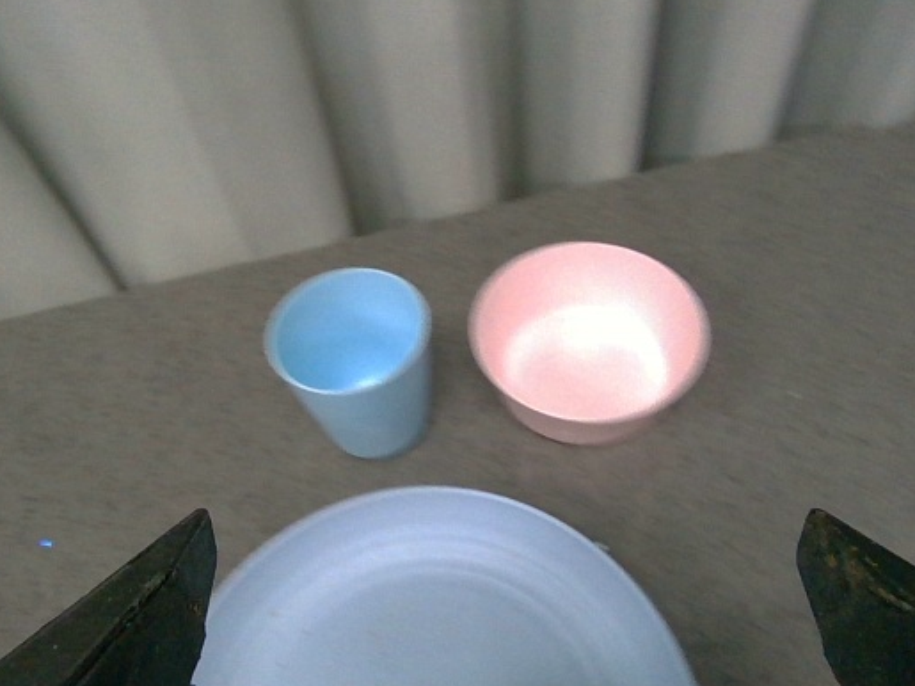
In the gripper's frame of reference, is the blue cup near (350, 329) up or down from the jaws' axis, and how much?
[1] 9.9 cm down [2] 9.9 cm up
[1]
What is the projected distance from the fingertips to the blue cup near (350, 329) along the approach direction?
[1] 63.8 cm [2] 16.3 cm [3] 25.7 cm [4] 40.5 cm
[3]
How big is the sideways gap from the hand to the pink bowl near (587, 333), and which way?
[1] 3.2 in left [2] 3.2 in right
[2]
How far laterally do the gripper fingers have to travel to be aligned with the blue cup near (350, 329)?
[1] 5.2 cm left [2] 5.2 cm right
[1]
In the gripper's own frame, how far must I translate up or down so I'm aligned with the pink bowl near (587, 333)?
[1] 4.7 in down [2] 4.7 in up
[1]
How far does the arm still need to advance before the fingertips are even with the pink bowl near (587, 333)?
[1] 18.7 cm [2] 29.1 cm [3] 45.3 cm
[2]
